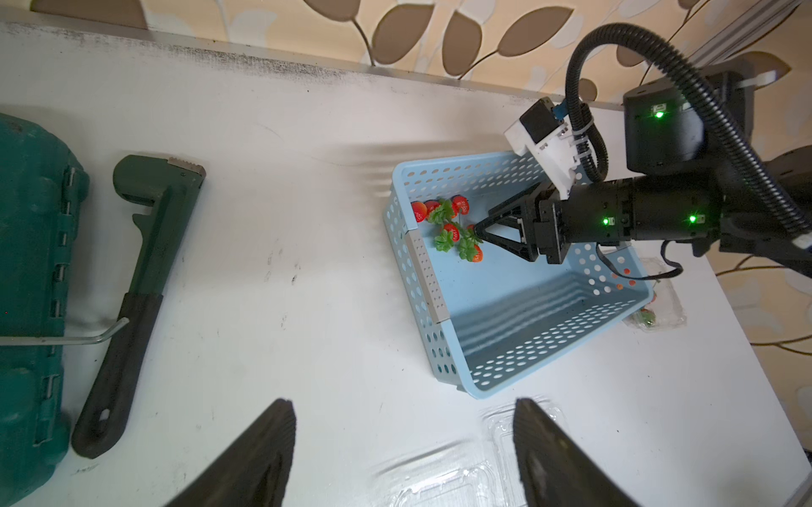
Tell me whether the dark pipe wrench at pixel column 144, row 245 is left or right of the end effector.
A. right
B. left
B.
How far forward of the tool tip is the dark pipe wrench at pixel column 144, row 245, along the tool axis?
A. 0.088 metres
B. 0.263 metres
C. 0.152 metres
C.
